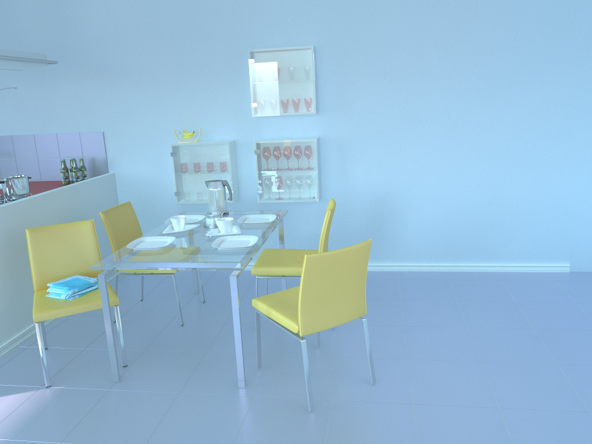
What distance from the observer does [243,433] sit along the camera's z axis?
6.79 ft

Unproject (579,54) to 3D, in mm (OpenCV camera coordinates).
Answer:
(1852, -1093, 3348)

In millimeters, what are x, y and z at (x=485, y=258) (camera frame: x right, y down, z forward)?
(1392, 265, 3758)

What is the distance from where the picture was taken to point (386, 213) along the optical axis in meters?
3.79

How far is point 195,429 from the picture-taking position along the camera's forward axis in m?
2.11

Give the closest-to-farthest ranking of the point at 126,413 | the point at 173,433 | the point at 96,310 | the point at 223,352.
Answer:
the point at 173,433
the point at 126,413
the point at 223,352
the point at 96,310

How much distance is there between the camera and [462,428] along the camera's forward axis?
2.04 m

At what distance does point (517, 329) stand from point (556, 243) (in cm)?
111

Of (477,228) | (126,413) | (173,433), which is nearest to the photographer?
(173,433)

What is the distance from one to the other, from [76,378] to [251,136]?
80.4 inches

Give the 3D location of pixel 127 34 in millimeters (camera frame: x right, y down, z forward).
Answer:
(-1236, -1376, 3761)

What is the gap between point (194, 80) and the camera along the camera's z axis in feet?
12.4

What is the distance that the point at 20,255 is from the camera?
2965 millimetres

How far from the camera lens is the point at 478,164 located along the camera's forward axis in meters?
3.61

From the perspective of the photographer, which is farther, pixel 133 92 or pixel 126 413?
pixel 133 92

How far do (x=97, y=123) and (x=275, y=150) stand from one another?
1.45m

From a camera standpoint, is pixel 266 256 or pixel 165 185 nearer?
pixel 266 256

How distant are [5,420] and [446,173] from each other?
2.99 meters

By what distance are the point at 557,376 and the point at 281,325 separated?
1298mm

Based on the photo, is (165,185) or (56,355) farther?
(165,185)

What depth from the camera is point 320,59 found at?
3599 millimetres

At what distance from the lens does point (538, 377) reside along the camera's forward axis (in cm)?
237

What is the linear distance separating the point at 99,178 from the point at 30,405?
1.90 metres
